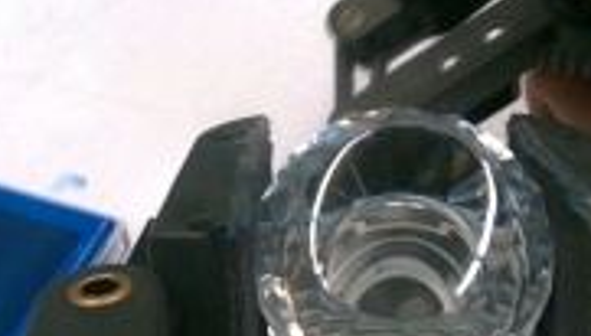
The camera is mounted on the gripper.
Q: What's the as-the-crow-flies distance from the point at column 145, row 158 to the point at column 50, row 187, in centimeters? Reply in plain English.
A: It comes to 3.7 cm.
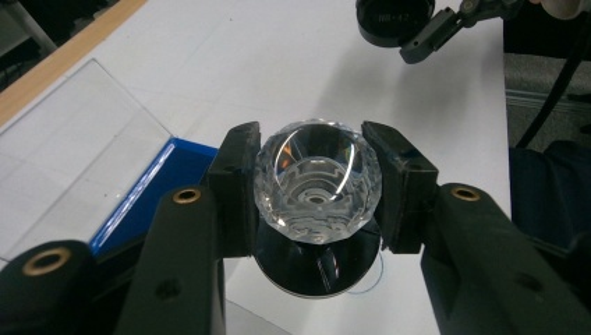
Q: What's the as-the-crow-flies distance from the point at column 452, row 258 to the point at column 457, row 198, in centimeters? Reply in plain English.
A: It comes to 1.5 cm.
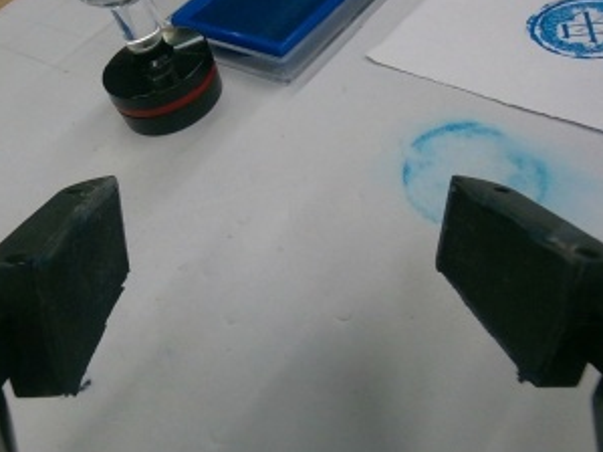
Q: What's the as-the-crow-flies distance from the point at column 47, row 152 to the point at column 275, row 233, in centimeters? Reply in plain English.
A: It comes to 13.9 cm.
